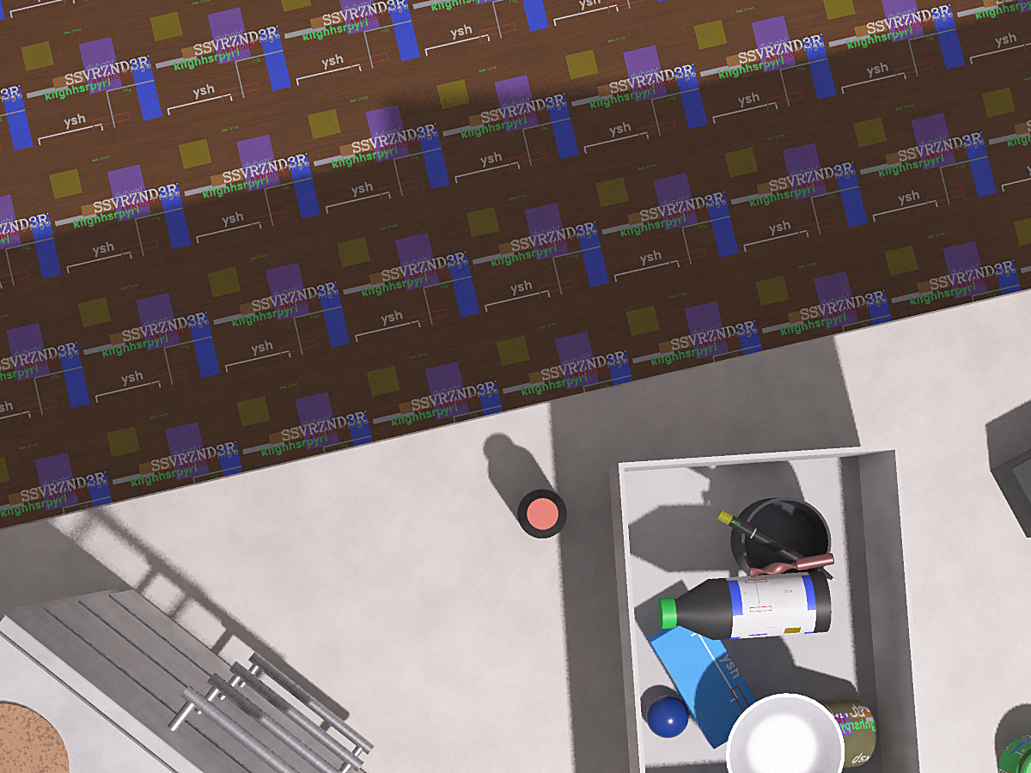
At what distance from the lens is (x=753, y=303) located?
2.95 metres

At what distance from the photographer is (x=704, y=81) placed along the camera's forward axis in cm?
296.8

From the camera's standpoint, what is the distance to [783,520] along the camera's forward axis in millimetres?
2209

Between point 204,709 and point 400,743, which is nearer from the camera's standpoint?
point 204,709

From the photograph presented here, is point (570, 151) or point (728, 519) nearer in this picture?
point (728, 519)

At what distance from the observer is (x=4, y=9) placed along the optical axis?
117.15 inches

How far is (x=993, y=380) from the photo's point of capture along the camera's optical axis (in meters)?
2.22

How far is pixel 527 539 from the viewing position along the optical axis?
2215 mm

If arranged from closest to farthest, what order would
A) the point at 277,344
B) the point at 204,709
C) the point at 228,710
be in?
the point at 204,709, the point at 228,710, the point at 277,344

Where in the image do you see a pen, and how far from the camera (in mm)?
(765,540), 2092 mm

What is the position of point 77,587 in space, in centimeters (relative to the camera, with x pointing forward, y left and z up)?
(221.4, 44.7, -20.6)

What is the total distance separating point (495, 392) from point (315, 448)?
255 millimetres

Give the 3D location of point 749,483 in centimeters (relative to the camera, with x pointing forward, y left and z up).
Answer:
(221.5, -23.9, -9.9)

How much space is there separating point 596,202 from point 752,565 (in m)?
0.88

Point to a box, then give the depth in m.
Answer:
(704, 680), 2.134 m

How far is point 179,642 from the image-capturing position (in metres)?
2.11

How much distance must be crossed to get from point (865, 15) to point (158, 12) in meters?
0.97

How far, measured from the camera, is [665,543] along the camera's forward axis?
2212 mm

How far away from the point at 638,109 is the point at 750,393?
0.84m
